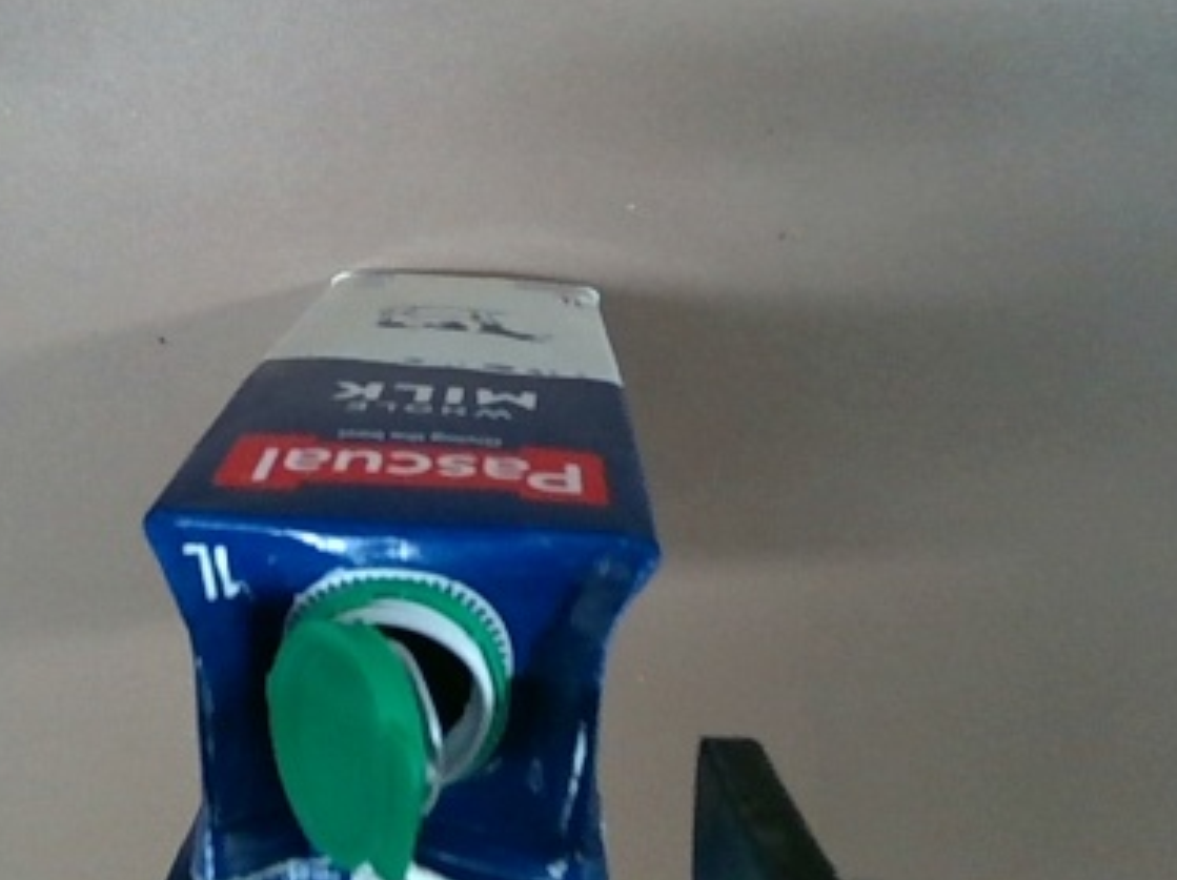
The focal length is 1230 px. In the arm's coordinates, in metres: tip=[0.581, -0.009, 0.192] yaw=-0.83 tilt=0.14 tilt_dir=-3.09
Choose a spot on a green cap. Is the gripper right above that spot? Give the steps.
Green cap: pixel (351, 736)
Going straight down, the gripper lands at: (337, 803)
Gap right in the picture ≈ 0.003 m
Gap up in the picture ≈ 0.017 m
Picture right, in the arm's axes = (cos(yaw), sin(yaw)) = (cos(-0.83), sin(-0.83)) = (0.675, -0.738)
Picture up, in the arm's axes = (-sin(yaw), cos(yaw)) = (0.738, 0.675)
Move = gap right * picture right + gap up * picture up = 0.003 * (0.675, -0.738) + 0.017 * (0.738, 0.675) = (0.015, 0.009) m
Target = tip + move = (0.581, -0.009) + (0.015, 0.009) = (0.596, 0.000) m
Distance to move = sqrt(0.015^2 + 0.009^2) = 0.017 m
Lined up (within 0.02 m)? 0.017 < 0.02, so yes
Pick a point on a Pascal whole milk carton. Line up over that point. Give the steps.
Pascal whole milk carton: pixel (408, 540)
Going straight down, the gripper lands at: (337, 803)
Gap right in the picture ≈ 0.009 m
Gap up in the picture ≈ 0.035 m
Picture right, in the arm's axes = (cos(yaw), sin(yaw)) = (cos(-0.83), sin(-0.83)) = (0.675, -0.738)
Picture up, in the arm's axes = (-sin(yaw), cos(yaw)) = (0.738, 0.675)
Move = gap right * picture right + gap up * picture up = 0.009 * (0.675, -0.738) + 0.035 * (0.738, 0.675) = (0.032, 0.017) m
Target = tip + move = (0.581, -0.009) + (0.032, 0.017) = (0.613, 0.008) m
Distance to move = sqrt(0.032^2 + 0.017^2) = 0.036 m
Lined up already (within 0.02 m)? 0.036 >= 0.02, so no
